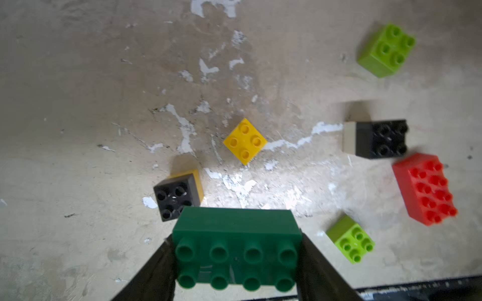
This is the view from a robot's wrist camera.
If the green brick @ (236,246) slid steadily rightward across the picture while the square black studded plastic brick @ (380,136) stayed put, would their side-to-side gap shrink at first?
yes
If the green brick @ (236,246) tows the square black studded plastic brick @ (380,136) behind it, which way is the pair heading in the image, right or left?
left
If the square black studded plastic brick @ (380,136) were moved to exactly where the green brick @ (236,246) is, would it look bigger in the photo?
yes
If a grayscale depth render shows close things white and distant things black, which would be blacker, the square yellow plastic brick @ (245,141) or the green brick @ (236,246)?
the square yellow plastic brick
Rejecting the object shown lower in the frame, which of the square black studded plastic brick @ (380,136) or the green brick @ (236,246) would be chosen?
the square black studded plastic brick
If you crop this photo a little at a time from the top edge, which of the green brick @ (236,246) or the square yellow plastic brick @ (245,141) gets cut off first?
the square yellow plastic brick
